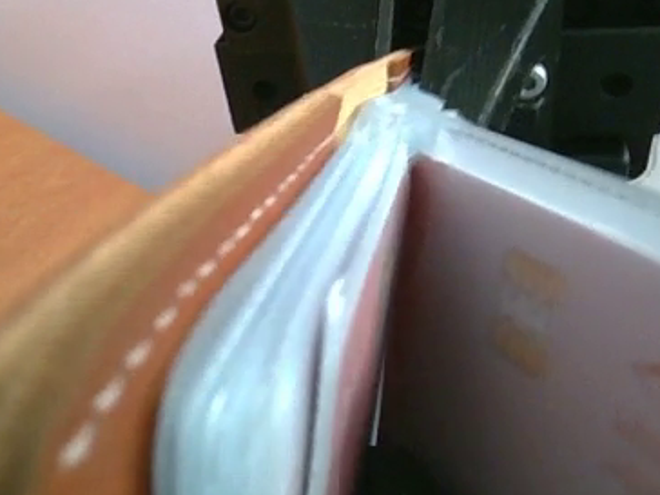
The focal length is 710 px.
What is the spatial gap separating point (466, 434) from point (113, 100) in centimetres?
74.1

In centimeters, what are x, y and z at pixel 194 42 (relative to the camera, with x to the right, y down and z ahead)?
(-14.0, -21.2, 72.3)

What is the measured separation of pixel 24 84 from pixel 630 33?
0.744 meters

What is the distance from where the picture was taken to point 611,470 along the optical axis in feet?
0.235

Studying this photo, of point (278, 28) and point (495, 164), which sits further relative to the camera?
point (278, 28)

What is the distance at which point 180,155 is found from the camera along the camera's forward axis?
2.514 ft

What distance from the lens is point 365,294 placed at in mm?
72

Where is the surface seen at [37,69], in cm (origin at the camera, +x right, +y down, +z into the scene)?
(-32.3, -19.6, 75.6)

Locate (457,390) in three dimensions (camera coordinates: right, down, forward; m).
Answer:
(0.014, 0.016, 0.082)

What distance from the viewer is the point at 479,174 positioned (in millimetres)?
77

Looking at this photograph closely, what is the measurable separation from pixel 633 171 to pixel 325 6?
85 mm

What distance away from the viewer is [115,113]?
0.759 meters

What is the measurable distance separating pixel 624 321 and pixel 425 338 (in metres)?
0.023

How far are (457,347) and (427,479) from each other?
0.016 metres

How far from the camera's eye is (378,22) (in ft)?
0.435

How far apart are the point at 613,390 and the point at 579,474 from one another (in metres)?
0.010

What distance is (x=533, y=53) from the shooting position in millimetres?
128

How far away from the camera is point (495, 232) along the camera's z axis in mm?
76

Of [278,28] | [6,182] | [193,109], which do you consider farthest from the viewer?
[193,109]

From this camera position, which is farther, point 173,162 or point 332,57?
point 173,162

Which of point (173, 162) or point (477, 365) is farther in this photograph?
point (173, 162)

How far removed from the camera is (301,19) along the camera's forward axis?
0.446ft

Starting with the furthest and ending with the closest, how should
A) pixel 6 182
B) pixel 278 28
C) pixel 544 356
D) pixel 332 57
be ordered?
1. pixel 6 182
2. pixel 278 28
3. pixel 332 57
4. pixel 544 356
